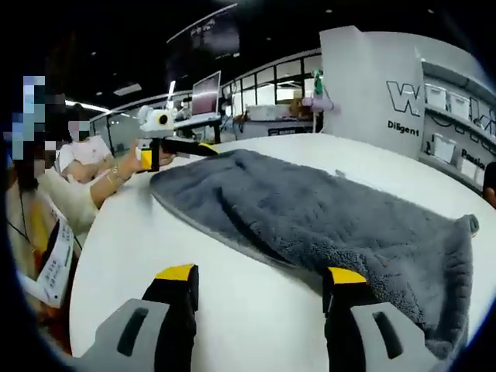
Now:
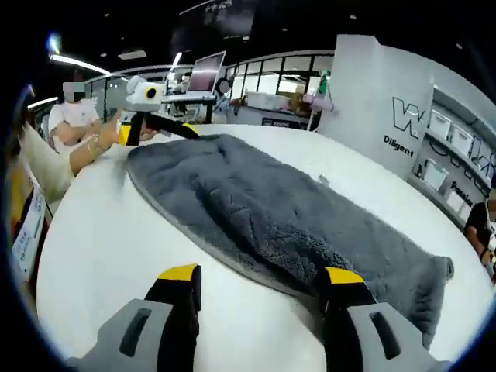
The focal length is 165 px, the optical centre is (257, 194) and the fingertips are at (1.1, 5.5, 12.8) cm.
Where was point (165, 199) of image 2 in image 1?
[195, 212]
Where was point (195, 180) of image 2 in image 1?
[220, 193]
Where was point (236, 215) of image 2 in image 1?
[263, 220]
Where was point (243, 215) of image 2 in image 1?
[270, 220]
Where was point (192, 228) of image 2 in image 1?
[224, 233]
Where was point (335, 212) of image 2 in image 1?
[356, 199]
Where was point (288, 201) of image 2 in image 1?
[312, 197]
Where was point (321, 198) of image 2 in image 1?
[340, 189]
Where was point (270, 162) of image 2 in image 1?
[287, 166]
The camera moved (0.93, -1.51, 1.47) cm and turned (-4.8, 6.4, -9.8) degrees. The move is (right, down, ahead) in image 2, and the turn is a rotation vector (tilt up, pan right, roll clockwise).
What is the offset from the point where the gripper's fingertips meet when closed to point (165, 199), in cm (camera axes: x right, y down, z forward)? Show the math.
In image 1: (195, 212)
Lens distortion: large, but it has little effect on this depth
Corrected for the turn = (195, 212) rotated by (4.8, -6.4, 9.8) degrees = (172, 186)
Parallax in y = 186 - 199 = -13 px
Pixels from centre = 186 - 194 = -8 px
Depth = (focal length × move down - pixels from centre × move ahead) / parallax = (165 × (-1.51) - (-8) × 1.47) / (-13) = (-249.15 - (-11.76)) / (-13) = -237.39 / (-13) = 18.3 cm
Right of the camera ≈ -11.6 cm
Down from the camera ≈ 0.7 cm
Offset = (right, down, depth) - fingertips = (-11.6, 0.7, 18.3) - (1.1, 5.5, 12.8) = (-12.7, -4.8, 5.5) cm
Would closing now pinch that exact spot? no
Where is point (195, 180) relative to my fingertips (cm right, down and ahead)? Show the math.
In image 1: (220, 193)
Lens distortion: too large to triangulate
Depth ≈ 22.2 cm
Right of the camera ≈ -8.8 cm
Down from the camera ≈ -2.0 cm
Offset = (right, down, depth) - fingertips = (-8.8, -2.0, 22.2) - (1.1, 5.5, 12.8) = (-9.9, -7.5, 9.4) cm
Would closing now pinch that exact spot? no
